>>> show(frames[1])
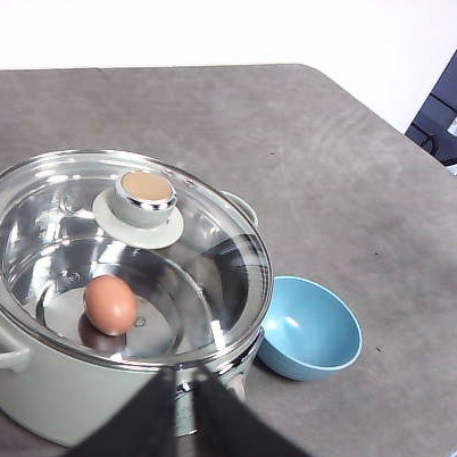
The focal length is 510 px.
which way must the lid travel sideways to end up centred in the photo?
right

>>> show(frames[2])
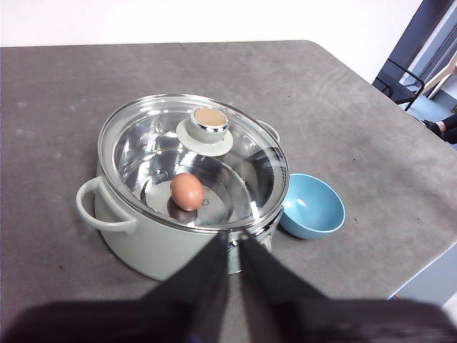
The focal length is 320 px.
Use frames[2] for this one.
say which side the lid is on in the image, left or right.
left

